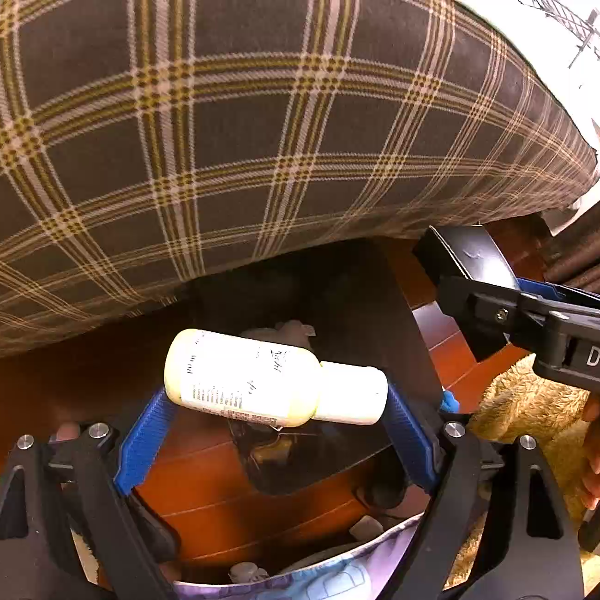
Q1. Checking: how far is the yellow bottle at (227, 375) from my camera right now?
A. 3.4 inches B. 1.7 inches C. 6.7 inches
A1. A

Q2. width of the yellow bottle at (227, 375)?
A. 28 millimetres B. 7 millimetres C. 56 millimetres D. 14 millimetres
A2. A

